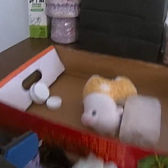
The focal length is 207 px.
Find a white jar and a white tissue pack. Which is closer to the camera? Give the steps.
White jar: pixel (39, 93), depth ≈ 38.9 cm
White tissue pack: pixel (141, 119), depth ≈ 32.3 cm
Depths: 32.3 < 38.9
Closer to the camera: white tissue pack
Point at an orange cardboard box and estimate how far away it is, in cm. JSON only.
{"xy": [61, 130], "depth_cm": 26.8}
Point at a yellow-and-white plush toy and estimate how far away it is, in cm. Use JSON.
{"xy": [108, 98], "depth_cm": 34.7}
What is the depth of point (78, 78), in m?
0.491
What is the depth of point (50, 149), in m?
0.295
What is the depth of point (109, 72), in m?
0.467
